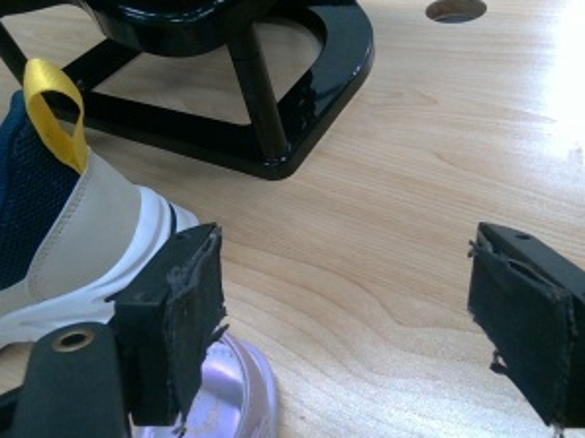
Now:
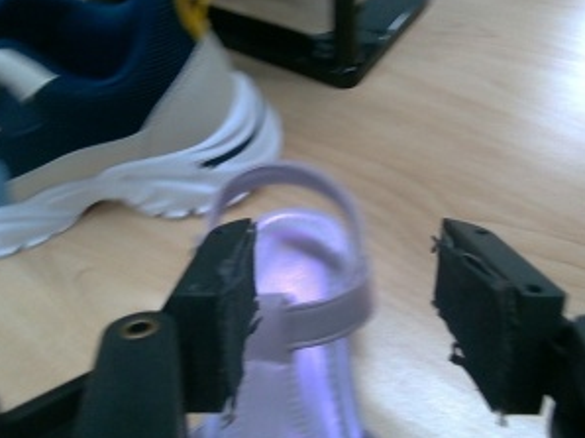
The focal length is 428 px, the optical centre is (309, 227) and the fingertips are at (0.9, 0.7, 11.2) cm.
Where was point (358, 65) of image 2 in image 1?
[288, 154]
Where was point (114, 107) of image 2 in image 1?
out of view
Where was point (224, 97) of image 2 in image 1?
[123, 223]
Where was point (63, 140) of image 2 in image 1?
out of view
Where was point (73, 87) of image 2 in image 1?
out of view
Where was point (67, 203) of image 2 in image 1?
out of view
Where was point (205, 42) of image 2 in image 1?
[90, 170]
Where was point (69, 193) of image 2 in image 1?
out of view
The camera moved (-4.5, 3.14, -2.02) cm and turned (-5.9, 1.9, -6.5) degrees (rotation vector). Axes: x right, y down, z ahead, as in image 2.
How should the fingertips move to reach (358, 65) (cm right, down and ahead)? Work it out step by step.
Same point in image 1: (288, 154)
Lens distortion: small
Corrected for the turn = (288, 154) rotated by (5.9, -1.9, 6.5) degrees = (284, 105)
Disparity in x = 284 - 358 = -74 px
Pixels from centre = 284 - 309 = -25 px
Depth = (focal length × move right - pixels from centre × move ahead) / disparity = (428 × (-4.5) - (-25) × (-2.02)) / (-74) = (-1926 - 50.5) / (-74) = -1976.5 / (-74) = 26.7 cm
Right of the camera = (x - centre x) × depth / focal length = (358 - 309) × 26.7 / 428 = 3.1 cm
Down from the camera = (y - centre y) × depth / focal length = (65 - 227) × 26.7 / 428 = -10.1 cm
From the fingertips = (right, down, depth) - fingertips = (3.1, -10.1, 26.7) - (0.9, 0.7, 11.2) = (2.2, -10.8, 15.5) cm
Is that point where the fingertips would close? no
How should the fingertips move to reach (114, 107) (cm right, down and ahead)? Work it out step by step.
Same point in image 1: out of view, so can't triangulate
Depth by eye ≈ 17.4 cm
Right of the camera = (x - centre x) × depth / focal length = (114 - 309) × 17.4 / 428 = -7.9 cm
Down from the camera = (y - centre y) × depth / focal length = (107 - 227) × 17.4 / 428 = -4.9 cm
From the fingertips = (right, down, depth) - fingertips = (-7.9, -4.9, 17.4) - (0.9, 0.7, 11.2) = (-8.8, -5.6, 6.2) cm
Is that point where the fingertips would close? no
